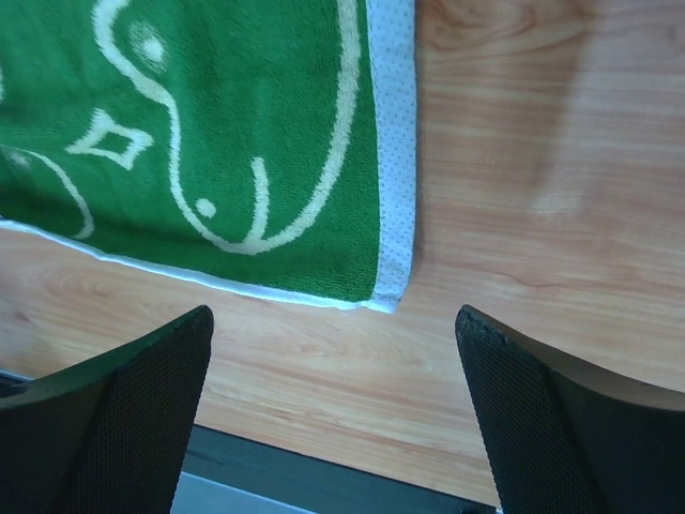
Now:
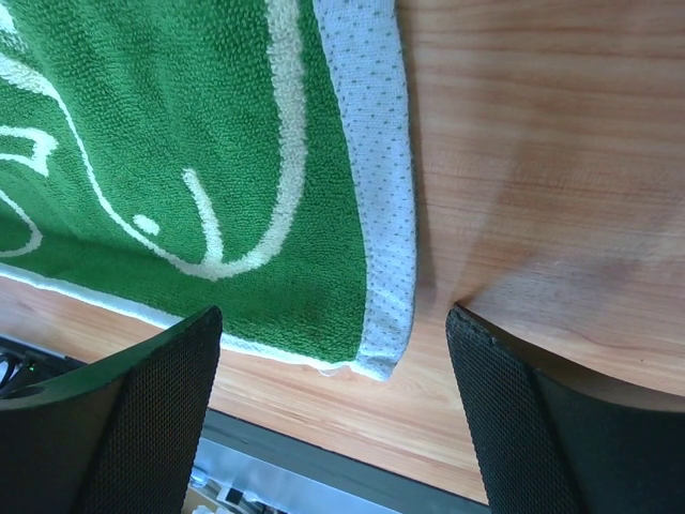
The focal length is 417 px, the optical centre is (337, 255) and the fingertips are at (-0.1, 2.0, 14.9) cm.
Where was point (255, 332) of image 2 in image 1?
[295, 284]
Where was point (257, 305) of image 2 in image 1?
[293, 266]
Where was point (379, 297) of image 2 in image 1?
[388, 247]
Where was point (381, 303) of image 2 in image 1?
[390, 252]
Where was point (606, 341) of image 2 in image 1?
[530, 281]
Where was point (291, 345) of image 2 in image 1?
[323, 290]
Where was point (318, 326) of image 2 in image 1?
[344, 274]
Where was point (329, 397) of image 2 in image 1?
[318, 381]
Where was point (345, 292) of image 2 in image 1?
[362, 249]
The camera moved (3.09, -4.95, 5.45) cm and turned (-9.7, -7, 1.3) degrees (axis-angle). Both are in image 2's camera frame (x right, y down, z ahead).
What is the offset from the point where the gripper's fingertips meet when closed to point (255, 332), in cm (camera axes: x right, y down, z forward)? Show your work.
Match in image 1: (295, 284)
Lens distortion: small
Corrected for the turn = (295, 284) rotated by (9.7, 7, -1.3) degrees = (346, 214)
Disparity in y = 214 - 332 = -118 px
Pixels from centre = 214 - 255 = -41 px
Depth = (focal length * move down - pixels from centre * move ahead) / disparity = (417 * (-4.95) - (-41) * 5.45) / (-118) = (-2064.15 - (-223.45)) / (-118) = -1840.7 / (-118) = 15.6 cm
Right of the camera = (x - centre x) * depth / focal length = (255 - 337) * 15.6 / 417 = -3.1 cm
Down from the camera = (y - centre y) * depth / focal length = (332 - 255) * 15.6 / 417 = 2.9 cm
Offset = (right, down, depth) - fingertips = (-3.1, 2.9, 15.6) - (-0.1, 2.0, 14.9) = (-3.0, 0.9, 0.7) cm
Would closing now pinch that exact spot? maybe
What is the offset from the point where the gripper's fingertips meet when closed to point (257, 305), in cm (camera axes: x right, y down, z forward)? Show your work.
Match in image 1: (293, 266)
Lens distortion: small
Corrected for the turn = (293, 266) rotated by (9.7, 7, -1.3) degrees = (344, 195)
Disparity in y = 195 - 305 = -110 px
Pixels from centre = 195 - 255 = -60 px
Depth = (focal length * move down - pixels from centre * move ahead) / disparity = (417 * (-4.95) - (-60) * 5.45) / (-110) = (-2064.15 - (-327)) / (-110) = -1737.15 / (-110) = 15.8 cm
Right of the camera = (x - centre x) * depth / focal length = (257 - 337) * 15.8 / 417 = -3.0 cm
Down from the camera = (y - centre y) * depth / focal length = (305 - 255) * 15.8 / 417 = 1.9 cm
Offset = (right, down, depth) - fingertips = (-3.0, 1.9, 15.8) - (-0.1, 2.0, 14.9) = (-2.9, -0.1, 0.9) cm
Would closing now pinch that exact spot? maybe
